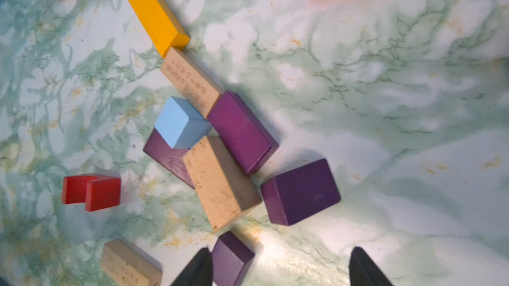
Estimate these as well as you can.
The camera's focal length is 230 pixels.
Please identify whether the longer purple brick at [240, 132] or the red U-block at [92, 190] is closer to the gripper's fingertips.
The longer purple brick.
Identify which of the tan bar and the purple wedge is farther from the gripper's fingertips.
The purple wedge.
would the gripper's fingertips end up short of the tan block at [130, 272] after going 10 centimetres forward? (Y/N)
N.
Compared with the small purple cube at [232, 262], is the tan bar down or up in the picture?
Up.
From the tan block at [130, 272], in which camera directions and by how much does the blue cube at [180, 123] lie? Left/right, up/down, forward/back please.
Right 6.3 centimetres, then up 13.2 centimetres, then back 3.6 centimetres.
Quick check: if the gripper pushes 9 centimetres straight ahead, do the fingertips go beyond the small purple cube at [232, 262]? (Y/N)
Y.
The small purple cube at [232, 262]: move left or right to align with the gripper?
Right.
